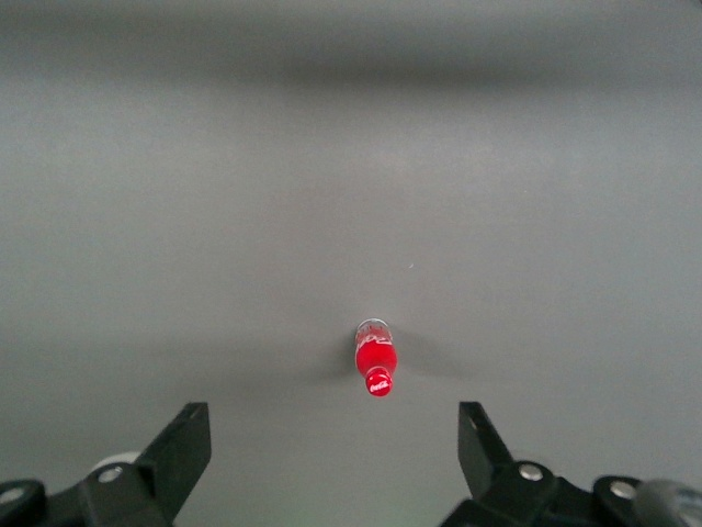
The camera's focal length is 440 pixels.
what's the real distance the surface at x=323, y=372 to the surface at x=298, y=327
7.7 centimeters
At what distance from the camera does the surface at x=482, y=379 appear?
65.4 centimeters
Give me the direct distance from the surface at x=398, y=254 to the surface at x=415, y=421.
25.7 centimeters
